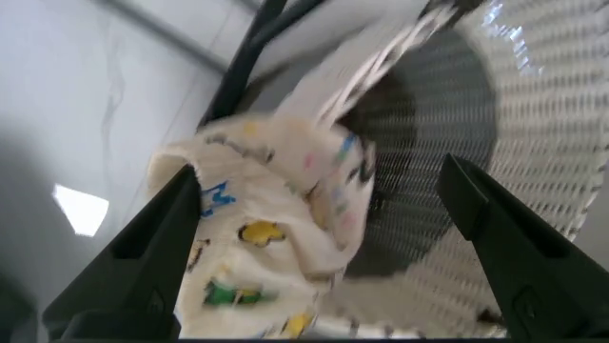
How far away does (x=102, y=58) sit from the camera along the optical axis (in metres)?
0.478

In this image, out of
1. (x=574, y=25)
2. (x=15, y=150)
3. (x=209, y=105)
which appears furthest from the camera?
(x=209, y=105)

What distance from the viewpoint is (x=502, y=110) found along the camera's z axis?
45.6cm

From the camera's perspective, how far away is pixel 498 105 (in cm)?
45.6

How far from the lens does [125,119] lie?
0.505m

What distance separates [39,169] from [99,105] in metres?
0.128

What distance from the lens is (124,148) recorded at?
510 mm

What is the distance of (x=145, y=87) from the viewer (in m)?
0.516

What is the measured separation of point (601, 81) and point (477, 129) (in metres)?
0.154

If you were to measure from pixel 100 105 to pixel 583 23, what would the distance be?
25.61 inches

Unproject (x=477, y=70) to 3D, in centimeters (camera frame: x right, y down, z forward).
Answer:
(25.1, -14.5, 43.6)

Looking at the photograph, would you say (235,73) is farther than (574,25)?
Yes

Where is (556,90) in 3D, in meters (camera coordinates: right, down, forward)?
(0.335, -0.107, 0.398)

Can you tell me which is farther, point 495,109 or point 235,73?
point 235,73

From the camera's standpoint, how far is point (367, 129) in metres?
0.580

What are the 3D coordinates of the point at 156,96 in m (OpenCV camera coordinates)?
(-0.253, -0.130, 0.528)

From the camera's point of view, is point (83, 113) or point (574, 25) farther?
point (83, 113)

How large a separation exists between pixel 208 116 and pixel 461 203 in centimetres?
47.8

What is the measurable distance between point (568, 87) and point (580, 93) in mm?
16

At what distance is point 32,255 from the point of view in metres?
0.469

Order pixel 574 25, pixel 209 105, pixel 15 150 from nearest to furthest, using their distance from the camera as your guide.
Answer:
pixel 574 25 < pixel 15 150 < pixel 209 105

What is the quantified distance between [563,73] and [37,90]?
2.357 ft

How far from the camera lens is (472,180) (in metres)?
0.193
